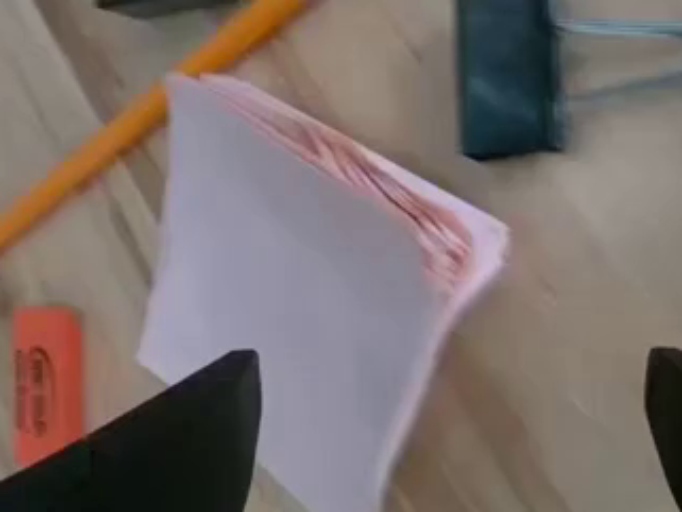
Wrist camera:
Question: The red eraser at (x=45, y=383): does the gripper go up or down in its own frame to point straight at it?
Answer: Shift down.

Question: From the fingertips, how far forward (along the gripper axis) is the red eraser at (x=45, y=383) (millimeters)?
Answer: Looks like 67 millimeters.

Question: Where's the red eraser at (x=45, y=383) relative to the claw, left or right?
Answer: Left, I think.

